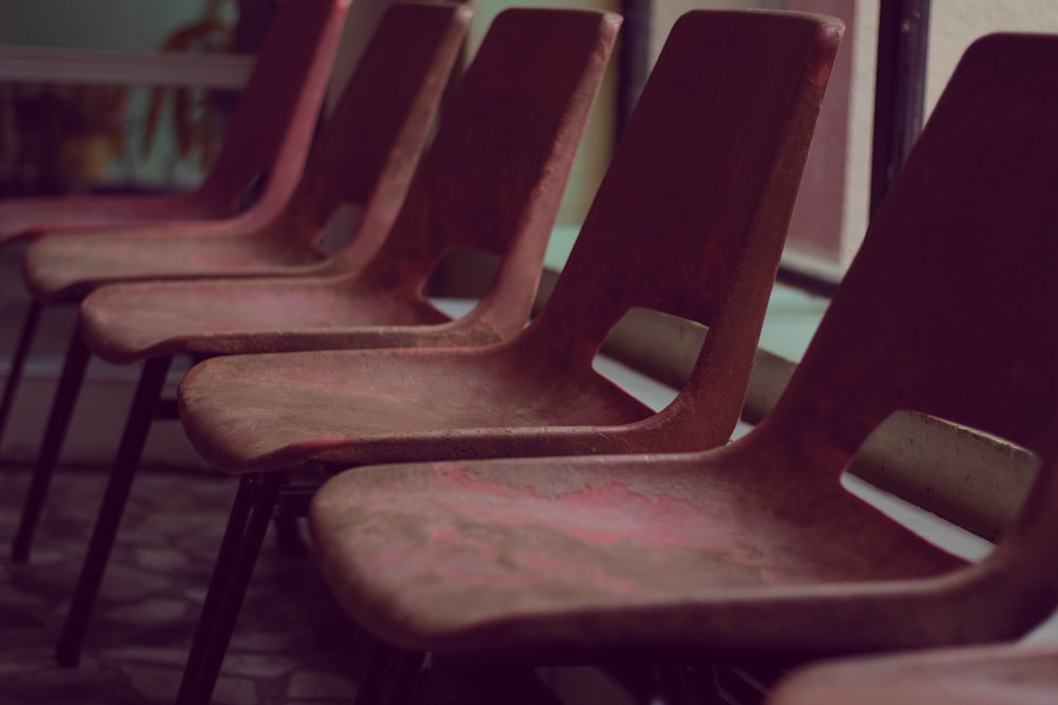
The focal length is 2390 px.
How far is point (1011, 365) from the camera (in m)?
1.58
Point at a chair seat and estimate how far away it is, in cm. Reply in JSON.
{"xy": [597, 549], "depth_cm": 160.1}
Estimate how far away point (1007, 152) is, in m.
1.64
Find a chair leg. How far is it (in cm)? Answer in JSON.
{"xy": [112, 509], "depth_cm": 243.9}
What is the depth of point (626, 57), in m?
3.16
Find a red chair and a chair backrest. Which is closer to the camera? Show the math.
Red chair: pixel (439, 212), depth ≈ 238.7 cm
Chair backrest: pixel (700, 204), depth ≈ 191.5 cm
Compare the depths: 191.5 < 238.7
Closer to the camera: chair backrest
